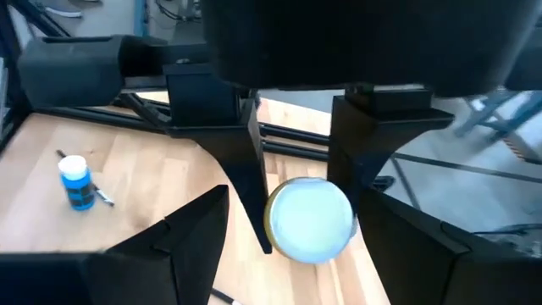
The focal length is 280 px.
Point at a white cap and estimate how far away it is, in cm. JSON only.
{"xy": [72, 164], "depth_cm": 35.6}
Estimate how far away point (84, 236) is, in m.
0.396
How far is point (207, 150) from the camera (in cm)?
10.0
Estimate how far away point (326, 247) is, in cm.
8.7
